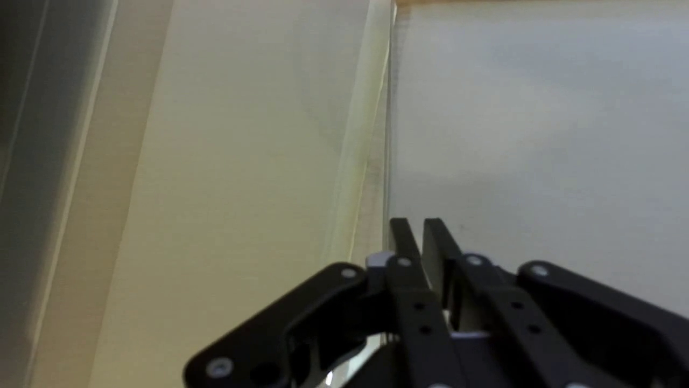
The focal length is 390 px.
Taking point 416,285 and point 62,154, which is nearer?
point 416,285

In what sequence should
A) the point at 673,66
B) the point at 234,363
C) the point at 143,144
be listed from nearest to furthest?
the point at 234,363, the point at 673,66, the point at 143,144

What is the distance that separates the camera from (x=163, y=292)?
10.03 inches

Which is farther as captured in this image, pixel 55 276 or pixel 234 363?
pixel 55 276

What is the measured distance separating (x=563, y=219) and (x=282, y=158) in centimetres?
15.3

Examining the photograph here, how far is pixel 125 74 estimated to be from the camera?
0.991 feet

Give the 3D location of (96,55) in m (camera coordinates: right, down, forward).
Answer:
(-0.201, -0.113, 0.318)

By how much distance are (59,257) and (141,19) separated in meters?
0.20

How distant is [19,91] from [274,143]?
0.903 ft

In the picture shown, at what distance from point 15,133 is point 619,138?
1.459 ft

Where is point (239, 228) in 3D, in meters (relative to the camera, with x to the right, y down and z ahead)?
(-0.065, 0.020, 0.242)

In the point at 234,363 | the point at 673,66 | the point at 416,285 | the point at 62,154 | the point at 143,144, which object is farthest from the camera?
the point at 62,154

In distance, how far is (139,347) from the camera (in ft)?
0.84

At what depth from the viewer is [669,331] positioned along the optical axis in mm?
94

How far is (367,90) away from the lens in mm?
225

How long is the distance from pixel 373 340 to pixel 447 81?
14.0 centimetres

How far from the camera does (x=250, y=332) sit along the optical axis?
9.5 cm

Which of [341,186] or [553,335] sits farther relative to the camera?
[341,186]

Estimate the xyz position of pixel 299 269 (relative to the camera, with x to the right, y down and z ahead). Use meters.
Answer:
(-0.027, 0.042, 0.226)

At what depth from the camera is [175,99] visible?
26.6 cm

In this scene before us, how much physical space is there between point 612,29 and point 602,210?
85 millimetres

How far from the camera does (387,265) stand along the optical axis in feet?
0.42

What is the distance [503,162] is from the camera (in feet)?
0.64
